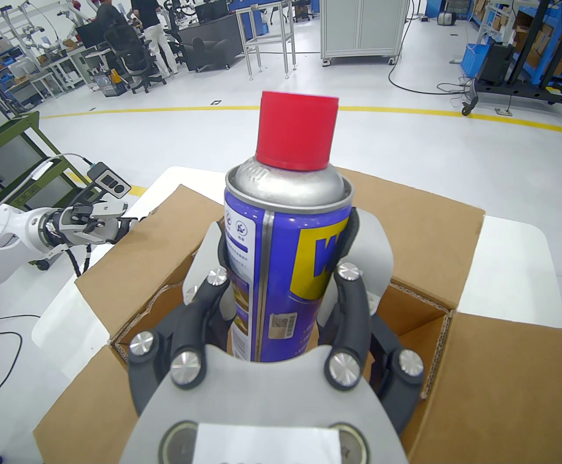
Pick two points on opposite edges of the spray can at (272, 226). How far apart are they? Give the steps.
True span: about 5.3 cm
Endpoints: (225, 224), (341, 231)
Apparent span = sqrt((341 - 225)^2 + (231 - 224)^2) = 116 px
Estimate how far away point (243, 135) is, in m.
2.023
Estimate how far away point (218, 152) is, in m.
1.905
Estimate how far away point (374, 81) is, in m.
2.278
